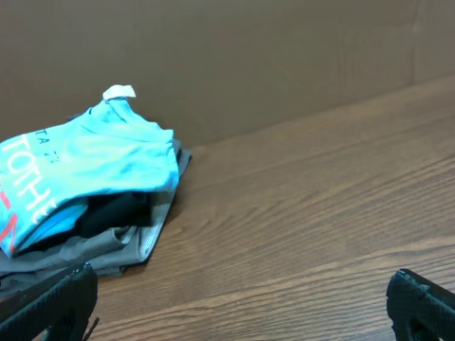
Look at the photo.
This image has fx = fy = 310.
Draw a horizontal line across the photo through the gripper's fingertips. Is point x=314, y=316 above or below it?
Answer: below
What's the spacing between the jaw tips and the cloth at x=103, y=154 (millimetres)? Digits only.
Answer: 346
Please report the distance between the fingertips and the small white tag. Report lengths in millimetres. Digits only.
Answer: 435
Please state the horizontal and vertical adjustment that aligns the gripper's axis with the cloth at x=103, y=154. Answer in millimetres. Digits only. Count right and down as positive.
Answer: (-178, 79)
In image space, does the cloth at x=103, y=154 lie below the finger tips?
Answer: no
